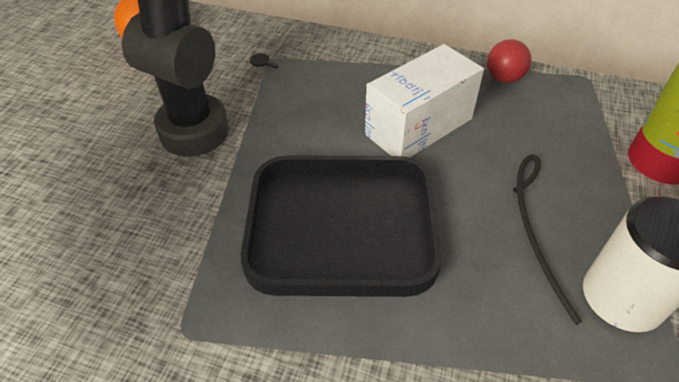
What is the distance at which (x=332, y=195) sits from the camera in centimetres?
57.3

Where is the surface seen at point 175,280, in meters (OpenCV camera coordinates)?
(-0.162, 0.088, 0.511)

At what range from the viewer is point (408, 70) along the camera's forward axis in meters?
0.60

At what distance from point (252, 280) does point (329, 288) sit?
7.3 cm

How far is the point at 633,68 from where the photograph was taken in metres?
1.01

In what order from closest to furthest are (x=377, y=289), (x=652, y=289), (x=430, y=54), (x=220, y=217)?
(x=652, y=289)
(x=377, y=289)
(x=220, y=217)
(x=430, y=54)

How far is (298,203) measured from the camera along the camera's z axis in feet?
1.86

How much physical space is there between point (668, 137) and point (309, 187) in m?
0.39

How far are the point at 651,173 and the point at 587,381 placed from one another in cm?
27.3

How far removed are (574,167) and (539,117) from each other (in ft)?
0.30

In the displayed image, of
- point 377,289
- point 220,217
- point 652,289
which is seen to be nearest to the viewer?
point 652,289

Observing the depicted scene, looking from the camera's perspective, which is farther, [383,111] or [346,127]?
[346,127]

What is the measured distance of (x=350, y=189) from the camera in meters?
0.58

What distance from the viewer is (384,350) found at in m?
0.46

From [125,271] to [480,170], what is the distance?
0.40 meters

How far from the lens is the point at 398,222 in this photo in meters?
0.55

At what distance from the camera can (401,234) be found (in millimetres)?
538

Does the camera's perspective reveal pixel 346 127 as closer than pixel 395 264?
No

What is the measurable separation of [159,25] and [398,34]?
70.9 cm

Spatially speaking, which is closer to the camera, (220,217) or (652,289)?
(652,289)

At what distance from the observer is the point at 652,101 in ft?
2.23

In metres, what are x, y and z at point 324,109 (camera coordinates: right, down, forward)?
(-0.019, -0.106, 0.673)

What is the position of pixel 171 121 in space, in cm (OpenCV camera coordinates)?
(-19.7, -8.2, 60.7)
